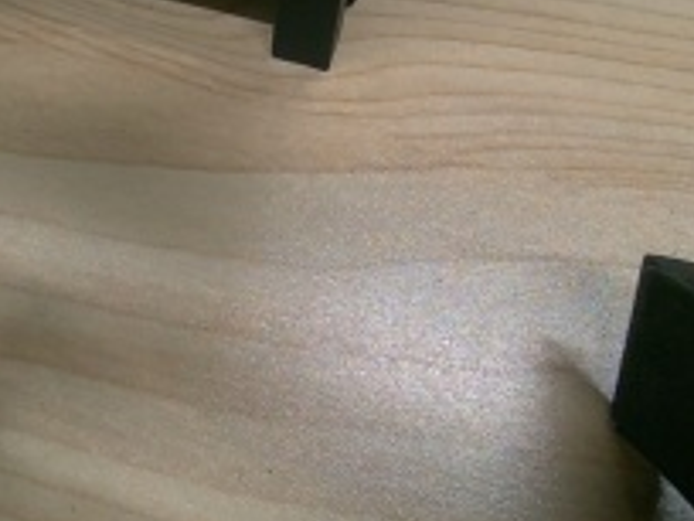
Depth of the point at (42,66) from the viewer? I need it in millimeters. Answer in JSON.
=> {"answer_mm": 145}
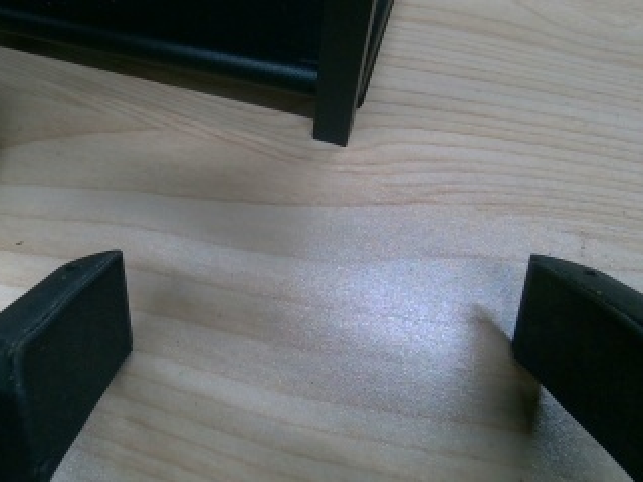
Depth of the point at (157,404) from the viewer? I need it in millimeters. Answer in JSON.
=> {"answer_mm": 124}
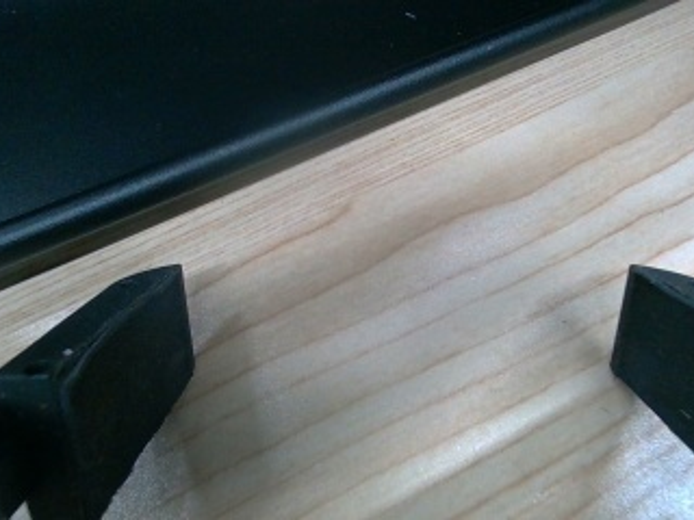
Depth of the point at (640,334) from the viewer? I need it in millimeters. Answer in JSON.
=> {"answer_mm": 90}
